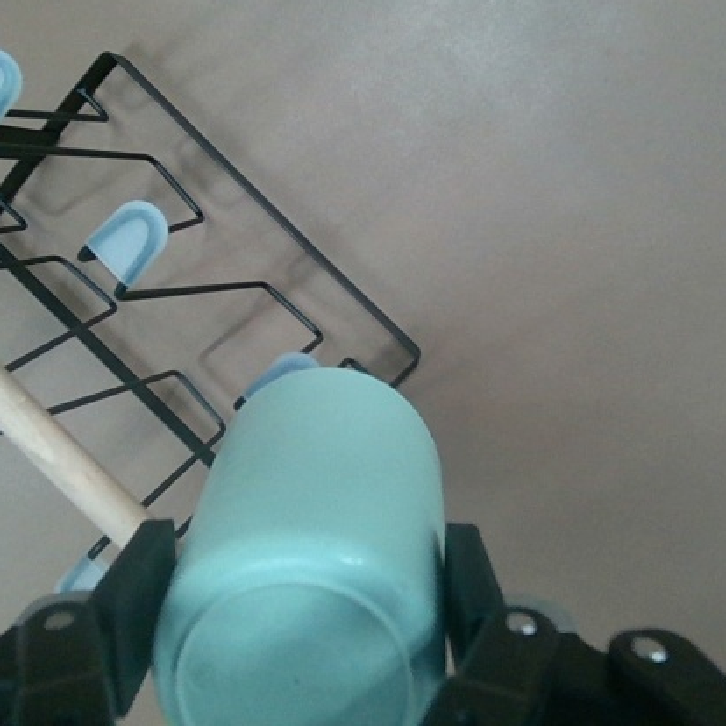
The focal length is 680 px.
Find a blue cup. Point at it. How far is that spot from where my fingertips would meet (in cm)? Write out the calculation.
Where the fingertips would meet: pixel (314, 554), depth ≈ 16.4 cm
Blue cup: pixel (302, 616), depth ≈ 11.6 cm
Forward = object depth − fingertip depth = 11.6 − 16.4 = -4.8 cm
Right of the fingertips ≈ 0.1 cm
Down from the fingertips ≈ -0.7 cm
Straight-line distance = √(forward² + right² + down²) = √((-4.8)² + 0.1² + (-0.7)²) = 4.9 cm
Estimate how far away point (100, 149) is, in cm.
36.1
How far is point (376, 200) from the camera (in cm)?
34.8
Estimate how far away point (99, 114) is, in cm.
36.3
